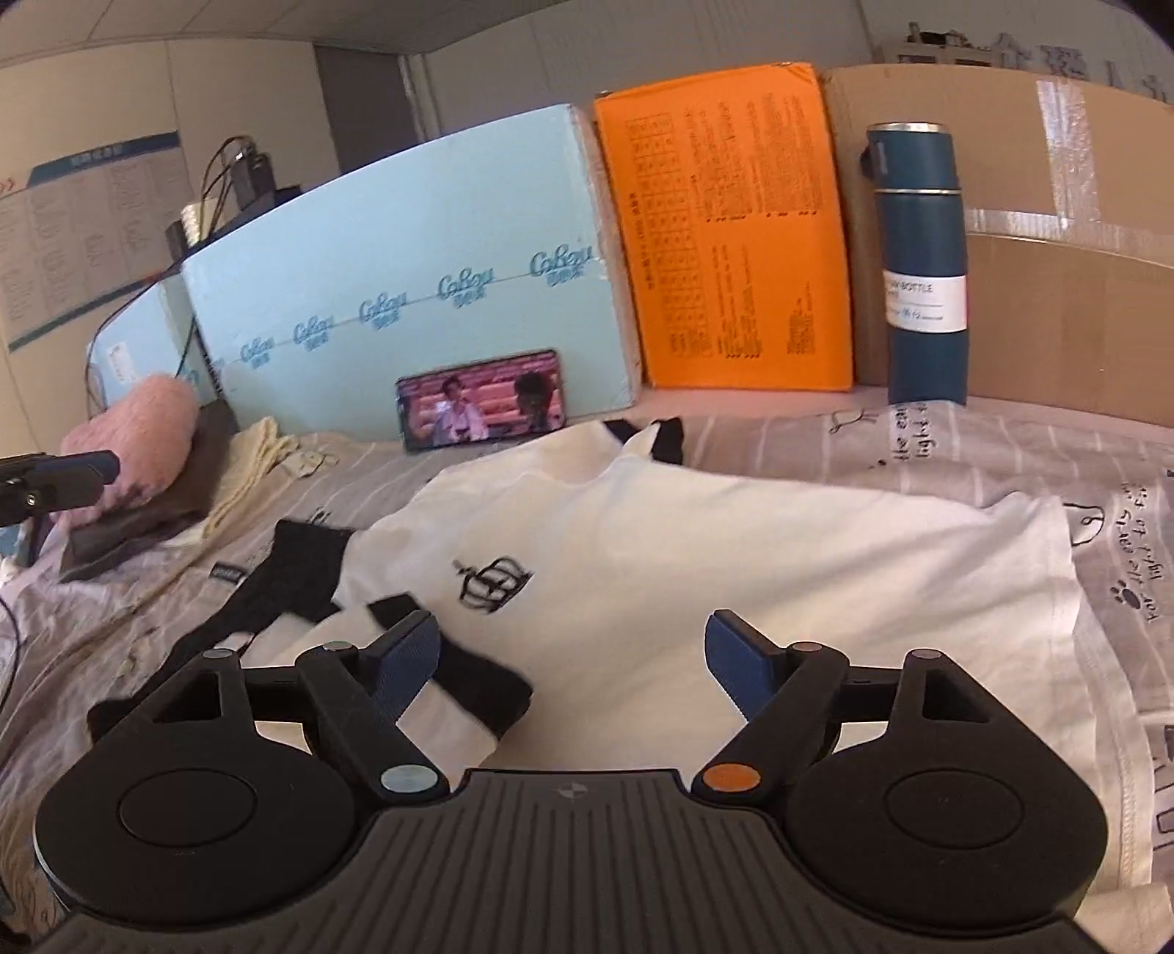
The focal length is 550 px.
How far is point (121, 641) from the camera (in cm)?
31.2
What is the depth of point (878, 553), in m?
0.226
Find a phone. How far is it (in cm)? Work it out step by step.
Position in the image: (499, 398)
Edges: (474, 362), (487, 440)
Size in the image = √((487 - 474)² + (440 - 362)²) = 79 px
Physical size ≈ 7.1 cm
Depth = focal length × physical size / size in the image = 550 × 7.1 / 79 = 49.4 cm
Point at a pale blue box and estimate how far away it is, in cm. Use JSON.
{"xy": [475, 243], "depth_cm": 43.3}
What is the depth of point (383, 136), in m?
3.137
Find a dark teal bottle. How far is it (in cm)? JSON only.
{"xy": [915, 173], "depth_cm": 25.6}
